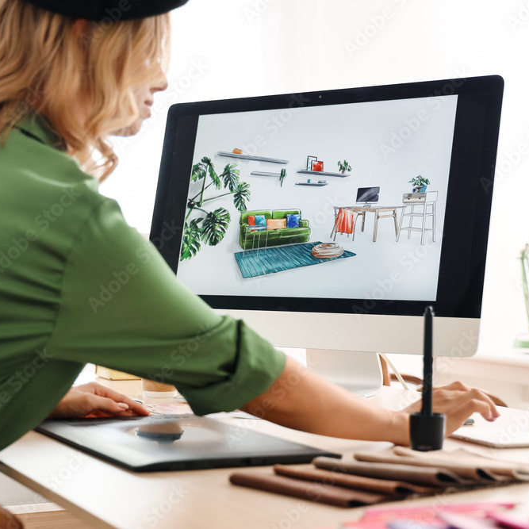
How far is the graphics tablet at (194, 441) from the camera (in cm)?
82.3
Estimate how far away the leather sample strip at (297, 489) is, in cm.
61.0
